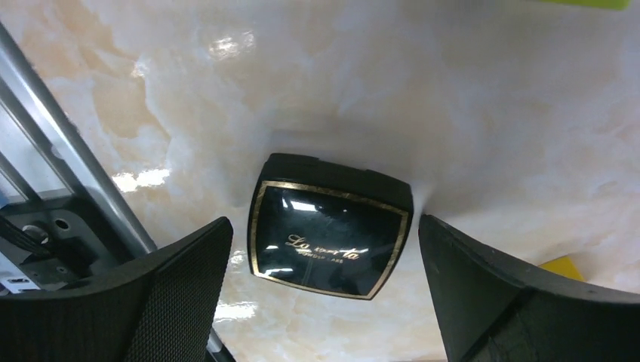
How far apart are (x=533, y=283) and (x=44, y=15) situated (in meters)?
0.174

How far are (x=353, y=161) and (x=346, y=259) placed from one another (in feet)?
0.142

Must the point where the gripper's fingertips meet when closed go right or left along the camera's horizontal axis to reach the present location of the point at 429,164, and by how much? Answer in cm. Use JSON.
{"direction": "right", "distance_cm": 4.2}

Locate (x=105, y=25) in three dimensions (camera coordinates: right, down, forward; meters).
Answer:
(-0.078, -0.056, 0.115)

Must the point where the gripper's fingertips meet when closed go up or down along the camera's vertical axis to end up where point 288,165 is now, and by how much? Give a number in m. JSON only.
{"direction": "up", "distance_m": 0.026}

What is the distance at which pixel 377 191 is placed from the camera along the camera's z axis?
0.127 m

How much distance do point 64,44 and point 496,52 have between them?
155 millimetres

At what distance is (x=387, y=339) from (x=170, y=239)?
5.75 inches

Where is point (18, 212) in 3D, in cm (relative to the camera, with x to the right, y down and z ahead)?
(-15.6, 1.6, 16.4)

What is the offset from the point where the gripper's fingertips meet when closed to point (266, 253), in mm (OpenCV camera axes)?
(-26, 13, -4)

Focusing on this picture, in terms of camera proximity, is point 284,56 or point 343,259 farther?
point 343,259

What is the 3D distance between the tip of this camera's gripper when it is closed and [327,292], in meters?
0.036

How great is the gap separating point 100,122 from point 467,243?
0.154 meters

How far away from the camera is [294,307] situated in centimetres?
20.0

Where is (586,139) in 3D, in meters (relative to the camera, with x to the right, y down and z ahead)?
(0.096, -0.015, 0.118)

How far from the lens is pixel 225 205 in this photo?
0.158 metres

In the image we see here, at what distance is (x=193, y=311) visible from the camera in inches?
4.13

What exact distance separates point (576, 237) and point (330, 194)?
11.4 centimetres

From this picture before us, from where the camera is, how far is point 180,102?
5.09 inches

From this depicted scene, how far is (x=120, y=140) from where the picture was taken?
0.143m

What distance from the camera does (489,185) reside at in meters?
0.134

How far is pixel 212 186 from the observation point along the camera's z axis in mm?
152

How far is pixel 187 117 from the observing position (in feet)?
0.435

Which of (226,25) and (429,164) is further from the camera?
(429,164)

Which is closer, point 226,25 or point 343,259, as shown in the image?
point 226,25
